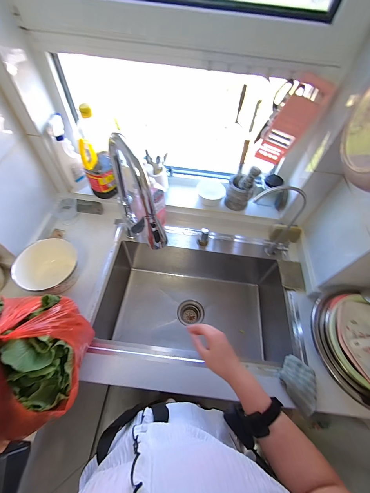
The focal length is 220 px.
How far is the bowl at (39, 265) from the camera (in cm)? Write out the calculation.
Endpoints: (11, 266), (76, 266)
Real span ≈ 20.7 cm
Span in pixels = 76 − 11 = 65 px
Distance = focal length × real span / span in pixels = 220 × 20.7 / 65 = 70.1 cm
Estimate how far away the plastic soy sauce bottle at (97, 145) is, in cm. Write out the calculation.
Endpoints: (88, 105), (97, 197)
Real span ≈ 31.8 cm
Span in pixels = √((97 − 88)² + (197 − 105)²) = 92 px
Distance = focal length × real span / span in pixels = 220 × 31.8 / 92 = 76.0 cm
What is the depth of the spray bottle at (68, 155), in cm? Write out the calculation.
Endpoints: (49, 117), (80, 182)
Real span ≈ 25.8 cm
Span in pixels = √((80 − 49)² + (182 − 117)²) = 72 px
Distance = focal length × real span / span in pixels = 220 × 25.8 / 72 = 78.8 cm
